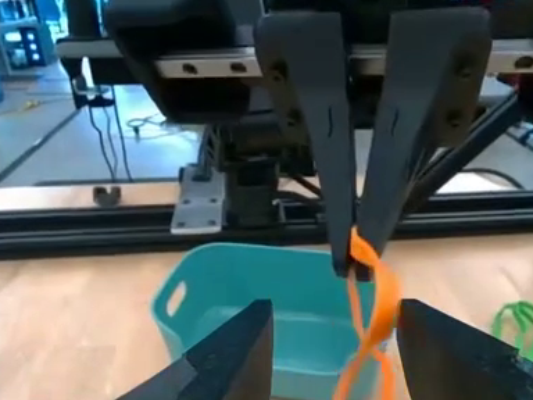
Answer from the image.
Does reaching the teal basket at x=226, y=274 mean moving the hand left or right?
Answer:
left
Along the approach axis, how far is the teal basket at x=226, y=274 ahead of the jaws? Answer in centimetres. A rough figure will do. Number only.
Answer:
23
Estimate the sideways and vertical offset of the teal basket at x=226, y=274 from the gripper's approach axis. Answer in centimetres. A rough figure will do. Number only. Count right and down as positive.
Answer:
[-7, 9]
